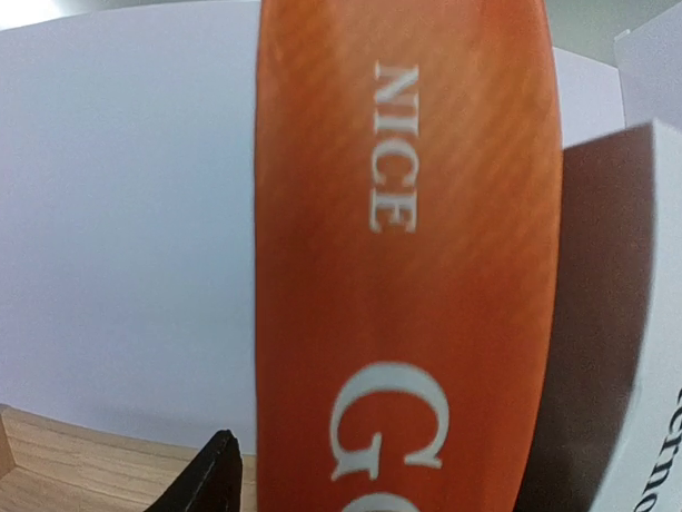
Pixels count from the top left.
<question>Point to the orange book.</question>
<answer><407, 265></answer>
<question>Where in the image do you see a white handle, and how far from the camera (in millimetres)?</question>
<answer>This photo doesn't show any white handle.</answer>
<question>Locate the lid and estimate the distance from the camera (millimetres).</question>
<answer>I don't see the lid anywhere in the frame.</answer>
